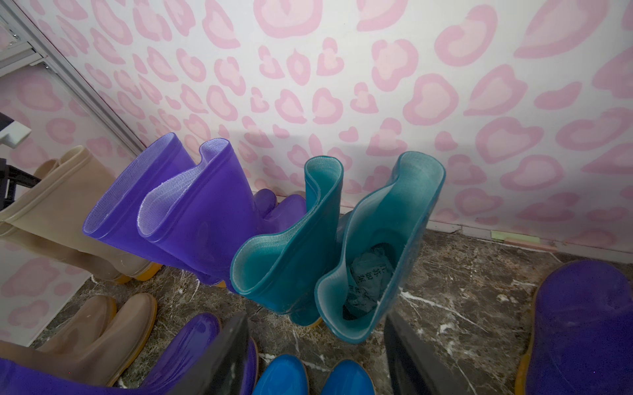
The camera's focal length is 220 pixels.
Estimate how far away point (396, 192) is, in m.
0.21
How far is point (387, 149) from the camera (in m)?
0.40
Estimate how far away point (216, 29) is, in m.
0.35
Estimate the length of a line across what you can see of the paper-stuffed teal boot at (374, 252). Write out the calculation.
True span ~ 16.1 cm
Edge pixels: (336, 335), (422, 153)
Span in the image = sqrt((422 - 336)**2 + (335 - 153)**2) = 201 px
